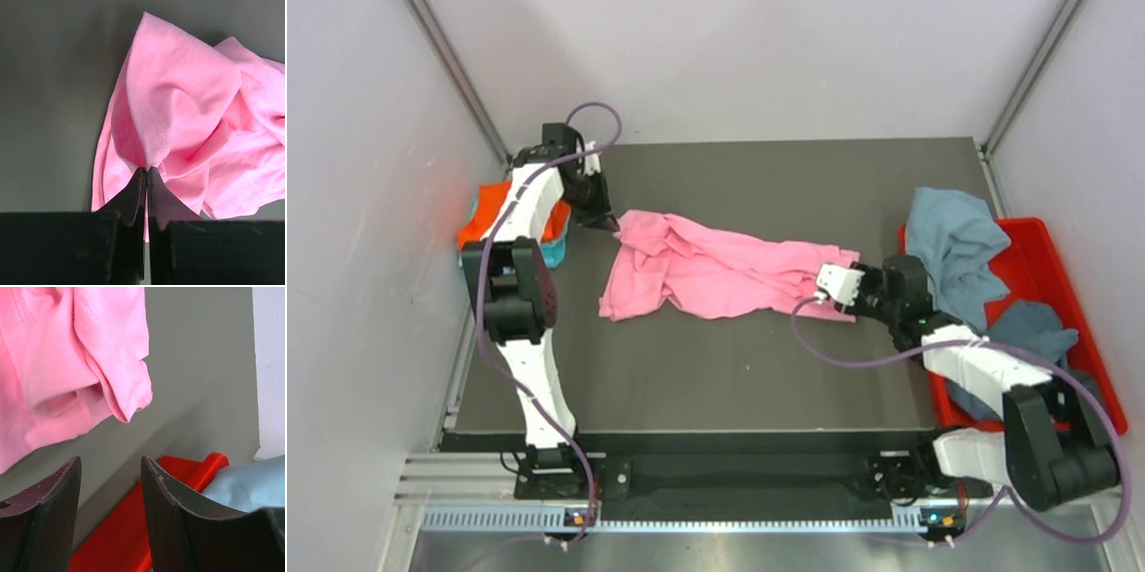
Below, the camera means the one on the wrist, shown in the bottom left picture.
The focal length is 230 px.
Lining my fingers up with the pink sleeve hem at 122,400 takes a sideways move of 0.008 metres to the right.
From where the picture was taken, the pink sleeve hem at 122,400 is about 0.161 metres away.
